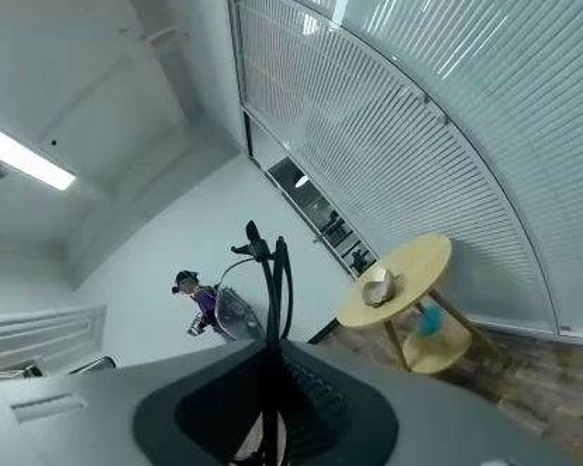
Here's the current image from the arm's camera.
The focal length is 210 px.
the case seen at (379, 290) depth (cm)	80
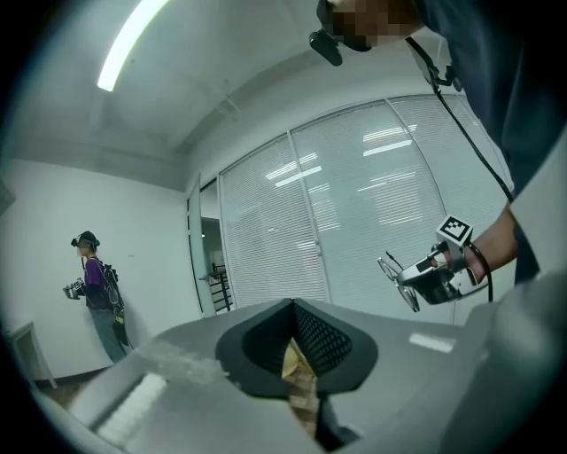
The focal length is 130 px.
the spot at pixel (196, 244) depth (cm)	169
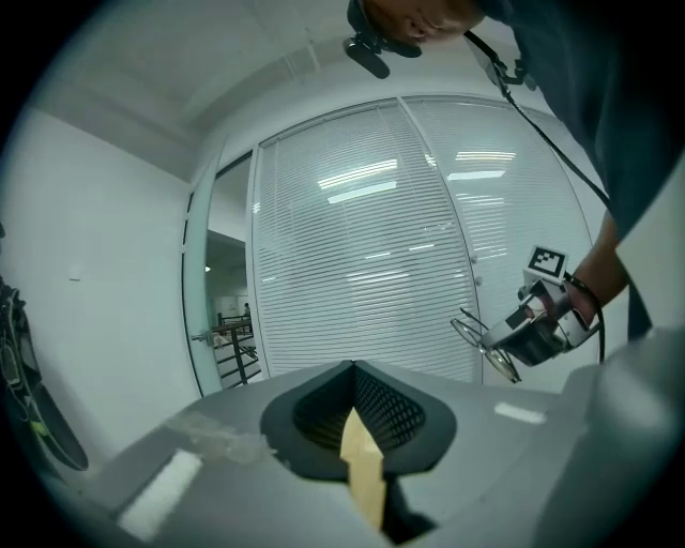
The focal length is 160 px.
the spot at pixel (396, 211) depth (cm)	74
